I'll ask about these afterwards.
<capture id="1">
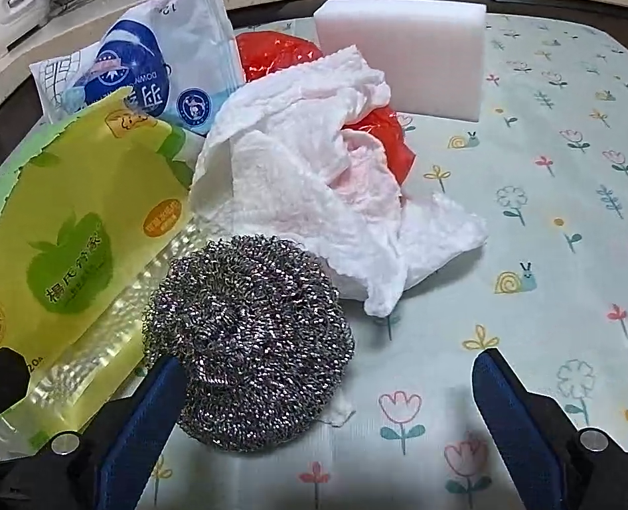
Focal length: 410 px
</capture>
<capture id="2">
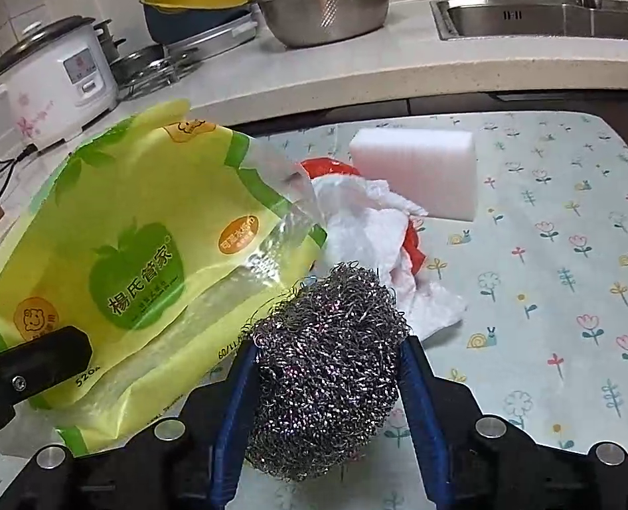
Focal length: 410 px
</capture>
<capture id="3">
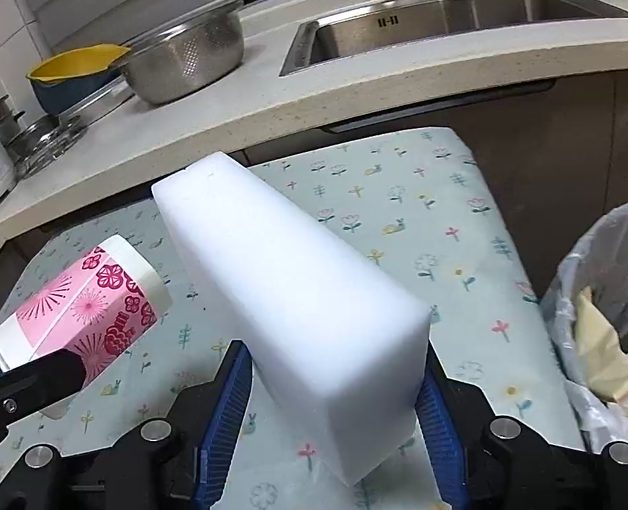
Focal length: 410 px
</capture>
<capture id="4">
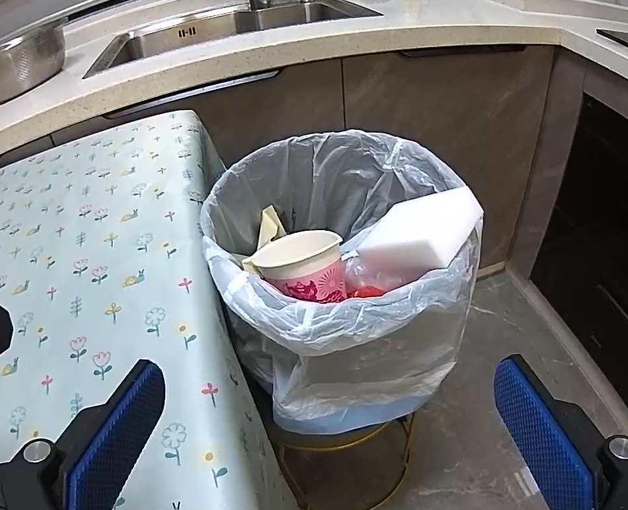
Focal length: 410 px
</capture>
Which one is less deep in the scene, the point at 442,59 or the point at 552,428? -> the point at 552,428
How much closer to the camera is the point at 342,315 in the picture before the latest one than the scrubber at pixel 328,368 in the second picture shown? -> 2.8 cm
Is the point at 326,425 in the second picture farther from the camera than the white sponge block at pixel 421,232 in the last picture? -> no
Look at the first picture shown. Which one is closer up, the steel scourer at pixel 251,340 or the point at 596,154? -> the steel scourer at pixel 251,340
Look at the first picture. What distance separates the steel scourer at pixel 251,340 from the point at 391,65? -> 18.3 cm
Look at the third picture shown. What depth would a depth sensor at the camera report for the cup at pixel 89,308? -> 16.0 cm
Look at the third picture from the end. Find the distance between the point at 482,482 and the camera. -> 6.1 cm
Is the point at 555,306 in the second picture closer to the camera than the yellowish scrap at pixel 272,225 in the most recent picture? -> yes
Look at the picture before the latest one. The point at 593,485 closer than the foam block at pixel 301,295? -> yes
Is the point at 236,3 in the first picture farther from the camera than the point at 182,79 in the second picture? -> no
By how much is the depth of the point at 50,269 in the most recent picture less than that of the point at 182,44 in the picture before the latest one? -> 23.7 cm
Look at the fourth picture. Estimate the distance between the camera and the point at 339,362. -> 31.8 cm
